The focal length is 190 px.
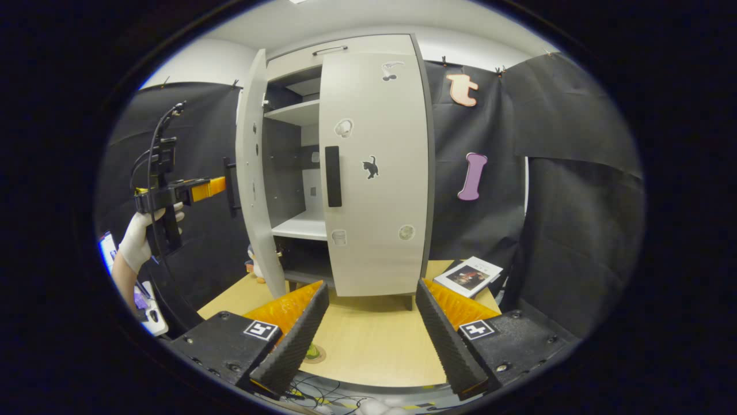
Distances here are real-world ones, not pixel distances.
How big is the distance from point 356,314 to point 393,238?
0.404 meters

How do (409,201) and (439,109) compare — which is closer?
(409,201)

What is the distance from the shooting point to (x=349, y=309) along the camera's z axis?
630 mm

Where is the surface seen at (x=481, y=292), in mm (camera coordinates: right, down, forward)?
(504, 411, 644)

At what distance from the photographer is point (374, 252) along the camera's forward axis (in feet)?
1.599

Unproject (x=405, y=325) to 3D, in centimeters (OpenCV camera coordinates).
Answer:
(12.9, 46.0, 53.5)

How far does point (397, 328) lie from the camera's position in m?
0.524

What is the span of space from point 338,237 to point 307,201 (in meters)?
0.403

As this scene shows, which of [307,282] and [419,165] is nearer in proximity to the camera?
[419,165]

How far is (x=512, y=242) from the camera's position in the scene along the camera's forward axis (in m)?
0.929

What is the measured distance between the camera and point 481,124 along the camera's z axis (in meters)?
0.801

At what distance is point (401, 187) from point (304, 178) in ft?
1.636

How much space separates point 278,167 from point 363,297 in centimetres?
66.7

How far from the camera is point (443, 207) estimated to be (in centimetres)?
98.4

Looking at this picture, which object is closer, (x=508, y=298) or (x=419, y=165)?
(x=419, y=165)

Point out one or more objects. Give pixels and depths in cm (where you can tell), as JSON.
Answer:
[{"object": "round coaster", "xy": [313, 353]}, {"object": "booklet", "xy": [467, 275], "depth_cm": 63.3}]

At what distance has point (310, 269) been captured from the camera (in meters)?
0.687

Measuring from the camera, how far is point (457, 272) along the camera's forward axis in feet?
2.186
